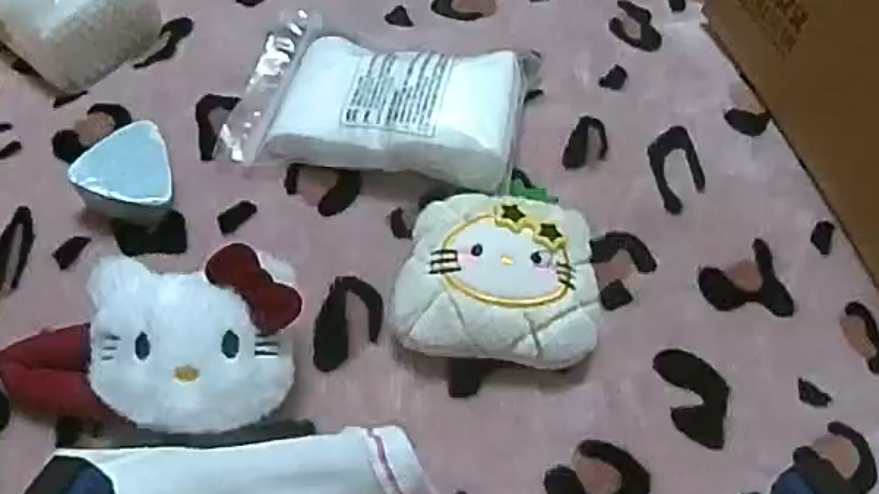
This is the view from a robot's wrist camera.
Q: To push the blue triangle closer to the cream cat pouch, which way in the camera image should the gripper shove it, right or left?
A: right
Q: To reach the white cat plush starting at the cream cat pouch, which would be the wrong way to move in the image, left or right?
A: right
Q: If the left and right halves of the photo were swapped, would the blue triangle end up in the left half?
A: no
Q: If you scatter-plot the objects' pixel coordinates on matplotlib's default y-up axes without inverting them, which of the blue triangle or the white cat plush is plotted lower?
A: the blue triangle
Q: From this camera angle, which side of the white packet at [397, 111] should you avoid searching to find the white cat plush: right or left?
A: right
